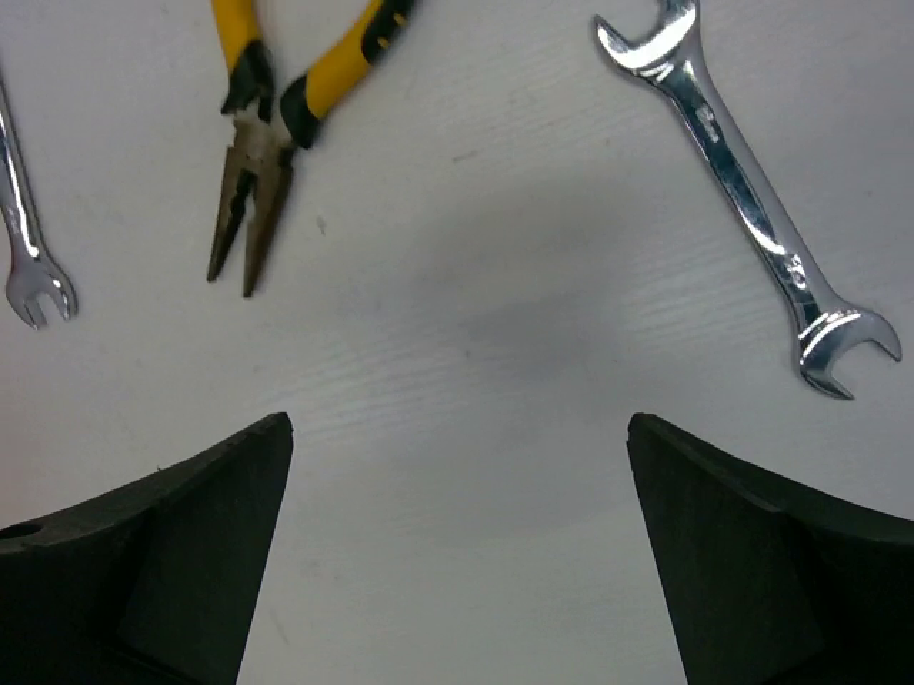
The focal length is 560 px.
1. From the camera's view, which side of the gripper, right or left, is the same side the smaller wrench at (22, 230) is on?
left
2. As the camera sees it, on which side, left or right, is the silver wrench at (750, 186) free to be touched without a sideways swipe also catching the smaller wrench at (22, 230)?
right
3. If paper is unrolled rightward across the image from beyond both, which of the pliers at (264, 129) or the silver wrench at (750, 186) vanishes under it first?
the pliers
